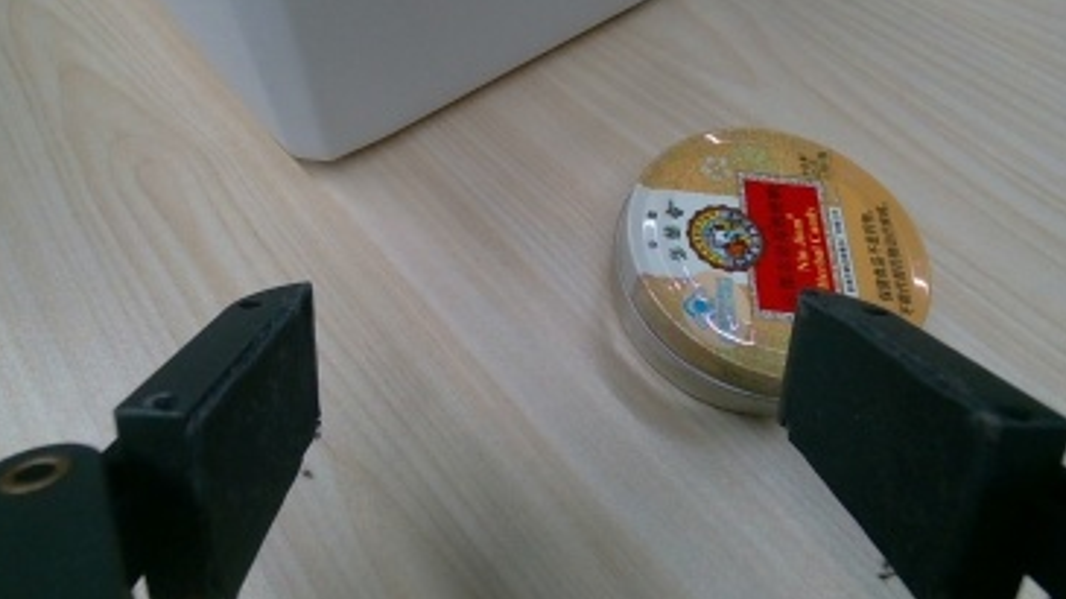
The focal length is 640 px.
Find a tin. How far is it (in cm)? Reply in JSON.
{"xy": [766, 264], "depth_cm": 14.4}
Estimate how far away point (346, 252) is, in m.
0.170
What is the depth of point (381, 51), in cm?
15.4
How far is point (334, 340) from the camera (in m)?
0.157
